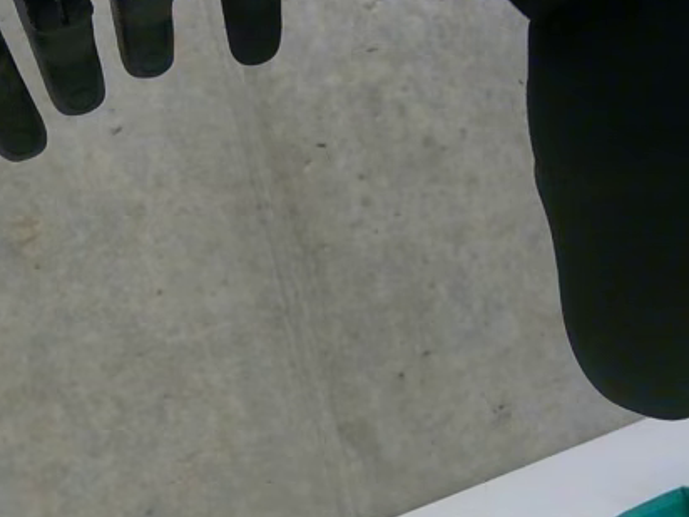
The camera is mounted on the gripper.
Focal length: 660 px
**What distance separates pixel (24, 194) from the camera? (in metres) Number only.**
0.622

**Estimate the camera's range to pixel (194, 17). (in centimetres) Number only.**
69.0

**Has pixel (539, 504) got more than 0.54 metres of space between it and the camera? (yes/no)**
yes

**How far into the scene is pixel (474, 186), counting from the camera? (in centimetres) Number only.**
79.5

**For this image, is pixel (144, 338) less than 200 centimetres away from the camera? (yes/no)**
yes

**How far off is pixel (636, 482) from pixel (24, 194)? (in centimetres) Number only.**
69.3

